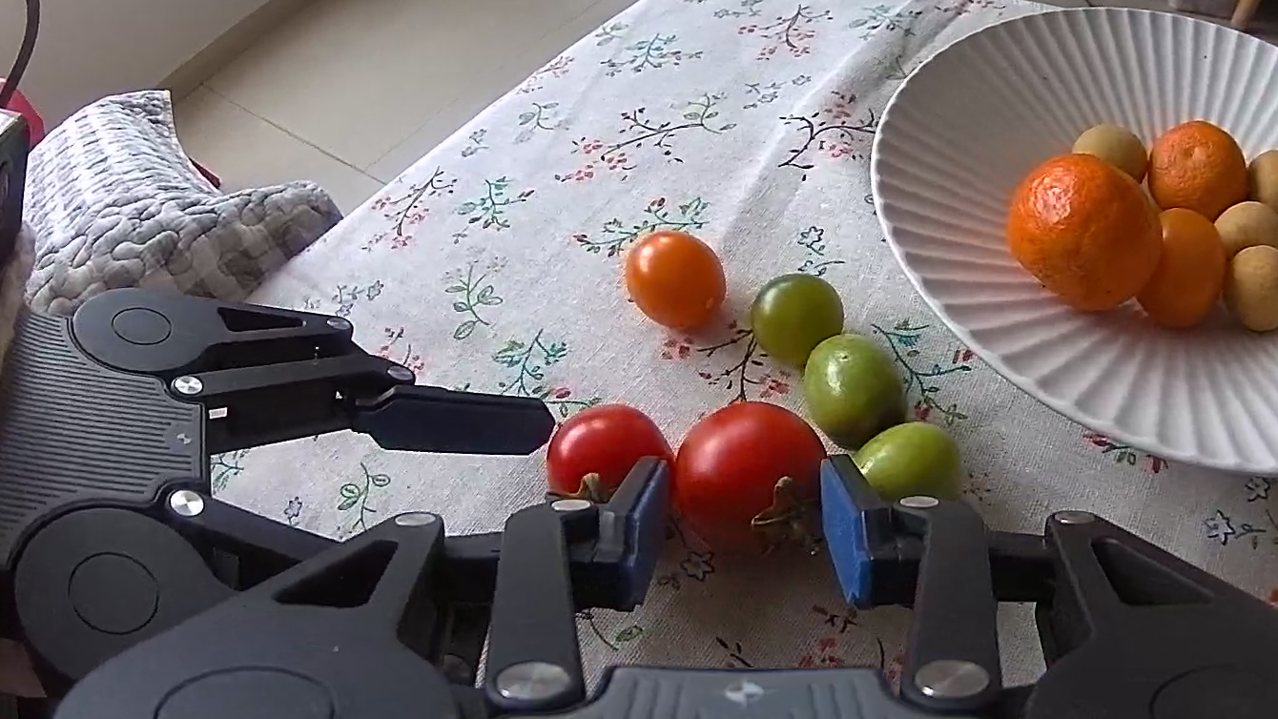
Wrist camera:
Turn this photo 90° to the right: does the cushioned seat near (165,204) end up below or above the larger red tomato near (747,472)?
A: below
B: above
B
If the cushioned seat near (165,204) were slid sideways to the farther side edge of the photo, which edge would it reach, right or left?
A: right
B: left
A
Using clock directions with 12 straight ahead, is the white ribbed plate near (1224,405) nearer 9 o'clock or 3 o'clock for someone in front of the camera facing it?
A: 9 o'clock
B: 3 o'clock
A
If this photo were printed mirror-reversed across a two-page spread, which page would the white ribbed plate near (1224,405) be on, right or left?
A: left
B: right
A
